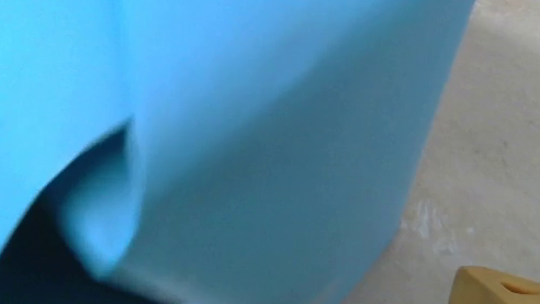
Operator: The paper at (193, 65): how far above or below the gripper axis, as the wrist camera sees it, in centimetres? A rough figure will do.
Robot: up: 6
Operator: depth of the paper at (193, 65)
Measure in centimetres. A rough figure will do. Digits only.
Robot: 4
